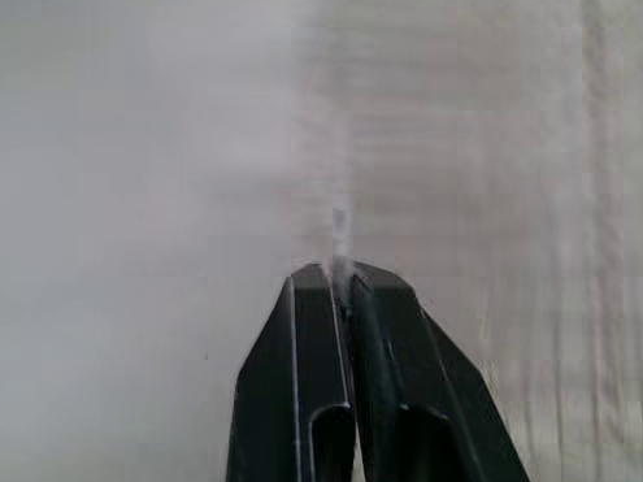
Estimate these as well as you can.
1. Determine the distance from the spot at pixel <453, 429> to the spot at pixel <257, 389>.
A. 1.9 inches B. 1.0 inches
B. 1.0 inches
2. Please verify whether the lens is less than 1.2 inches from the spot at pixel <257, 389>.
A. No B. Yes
A. No
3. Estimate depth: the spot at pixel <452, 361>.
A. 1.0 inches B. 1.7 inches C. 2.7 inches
C. 2.7 inches
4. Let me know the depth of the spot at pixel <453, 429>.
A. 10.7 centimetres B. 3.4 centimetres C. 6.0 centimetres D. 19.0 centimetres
C. 6.0 centimetres
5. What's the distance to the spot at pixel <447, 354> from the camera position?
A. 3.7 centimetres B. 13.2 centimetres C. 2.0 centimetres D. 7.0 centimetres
D. 7.0 centimetres
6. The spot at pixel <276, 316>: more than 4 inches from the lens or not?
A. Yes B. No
B. No
